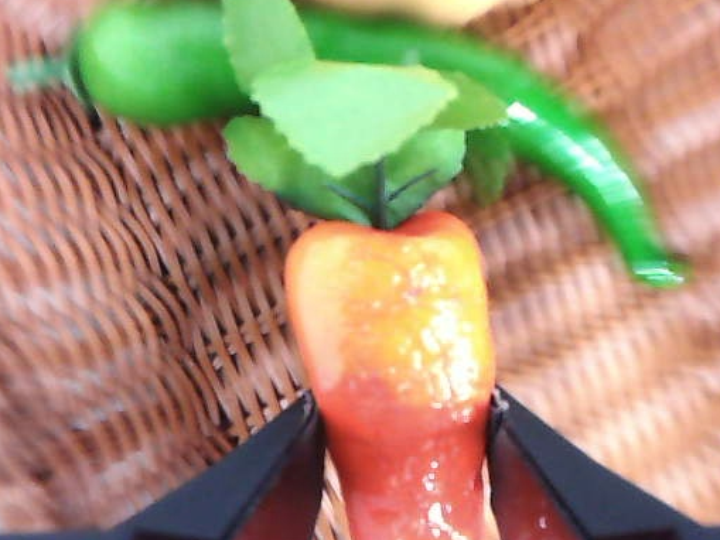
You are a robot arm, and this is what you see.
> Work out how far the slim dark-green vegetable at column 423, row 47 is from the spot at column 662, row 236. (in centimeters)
Approximately 8.6 centimeters.
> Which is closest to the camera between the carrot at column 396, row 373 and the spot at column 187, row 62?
The carrot at column 396, row 373.
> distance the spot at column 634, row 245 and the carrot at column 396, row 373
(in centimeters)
Approximately 9.9 centimeters.
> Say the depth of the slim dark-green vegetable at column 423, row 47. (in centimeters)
Approximately 16.3 centimeters.
